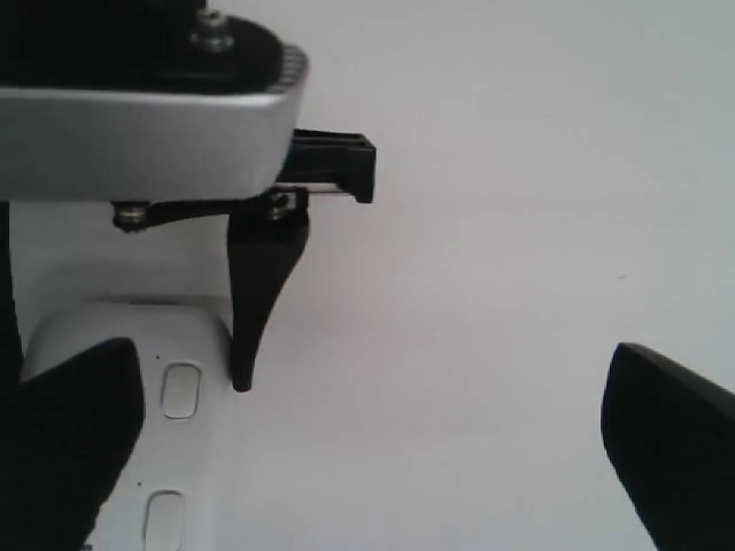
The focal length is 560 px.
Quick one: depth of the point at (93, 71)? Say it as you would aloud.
Nine centimetres

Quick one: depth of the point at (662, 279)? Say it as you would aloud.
Twenty-eight centimetres

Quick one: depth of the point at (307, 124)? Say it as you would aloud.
Twenty-eight centimetres

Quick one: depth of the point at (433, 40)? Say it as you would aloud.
Thirty-two centimetres

